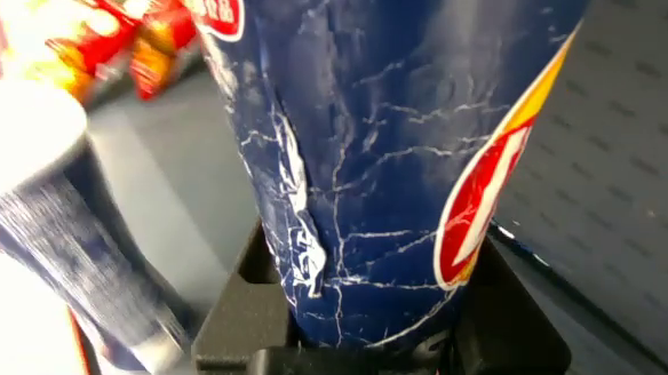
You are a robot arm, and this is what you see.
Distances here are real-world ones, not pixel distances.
Prompt: Between pixel 37,330 and pixel 31,162, how far is it?
Response: 234mm

Prompt: Between pixel 20,164 and pixel 38,110, how far is it?
Response: 37mm

Prompt: Between pixel 110,231 and pixel 60,242, how far is it?
Response: 26mm

Prompt: Find the depth of pixel 37,330.
Response: 311mm

Prompt: Now determine: pixel 77,143 or pixel 110,231, which is farther from the camera?
Response: pixel 110,231

Prompt: Camera distance of pixel 38,110?
Response: 179mm

